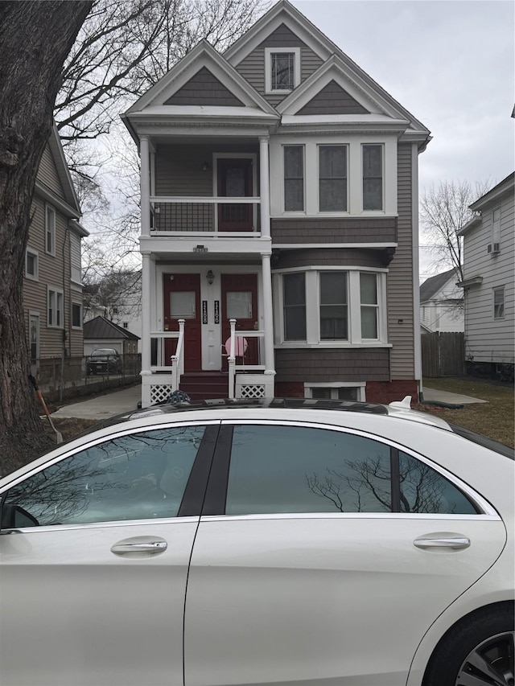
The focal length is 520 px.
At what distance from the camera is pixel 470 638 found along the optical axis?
6.96 feet

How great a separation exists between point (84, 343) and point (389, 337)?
30.3 meters

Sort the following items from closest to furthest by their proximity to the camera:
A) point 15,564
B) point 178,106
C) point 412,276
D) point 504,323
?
1. point 15,564
2. point 178,106
3. point 412,276
4. point 504,323

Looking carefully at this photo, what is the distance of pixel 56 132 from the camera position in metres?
19.8

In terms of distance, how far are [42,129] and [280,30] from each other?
9.20 meters

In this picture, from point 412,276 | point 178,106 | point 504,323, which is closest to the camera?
point 178,106

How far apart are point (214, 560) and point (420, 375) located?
38.1 feet

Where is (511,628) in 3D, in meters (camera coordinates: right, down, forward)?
(1.04, 1.17, 2.13)

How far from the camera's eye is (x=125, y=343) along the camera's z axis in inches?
1533

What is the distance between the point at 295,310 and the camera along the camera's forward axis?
12.2 metres

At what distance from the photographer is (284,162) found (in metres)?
12.0

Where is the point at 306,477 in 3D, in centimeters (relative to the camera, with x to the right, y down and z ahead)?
(22, 62, 238)

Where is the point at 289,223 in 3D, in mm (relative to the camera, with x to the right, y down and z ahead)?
(729, -2751, 11898)

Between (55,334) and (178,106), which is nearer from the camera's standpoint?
(178,106)

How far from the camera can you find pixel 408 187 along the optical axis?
13.0m

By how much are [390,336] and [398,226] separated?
2.80 m

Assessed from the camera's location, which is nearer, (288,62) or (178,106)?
(178,106)

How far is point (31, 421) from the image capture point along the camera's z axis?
6.03 metres

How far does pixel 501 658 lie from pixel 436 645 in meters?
0.30

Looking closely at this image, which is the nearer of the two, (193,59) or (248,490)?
(248,490)

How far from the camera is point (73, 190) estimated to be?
22.2 m

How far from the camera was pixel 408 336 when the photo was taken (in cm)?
1295

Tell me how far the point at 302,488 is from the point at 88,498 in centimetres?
99
